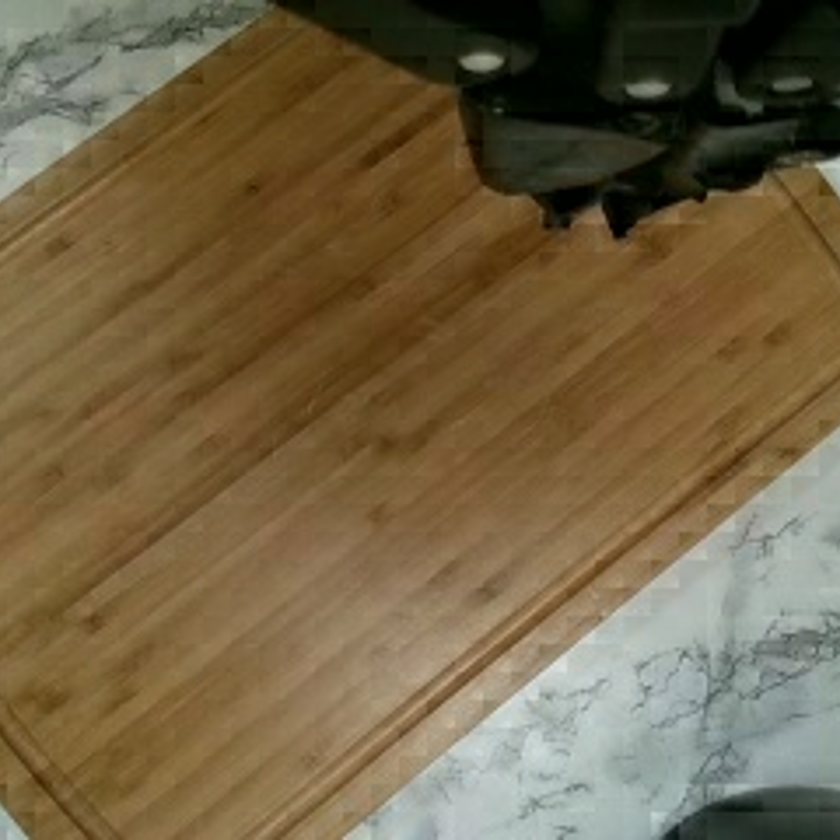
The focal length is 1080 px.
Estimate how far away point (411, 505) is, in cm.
43.8
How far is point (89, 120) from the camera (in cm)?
49.2
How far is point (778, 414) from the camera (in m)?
0.44
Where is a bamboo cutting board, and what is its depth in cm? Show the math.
Location: (344, 435)
Endpoints: (134, 109), (537, 665)
Apparent span = √((537 - 134)² + (665 - 109)²) = 687 px
Physical span ≈ 29.2 cm
Depth = focal length · physical span / apparent span = 1080 · 29.2 / 687 = 45.9 cm
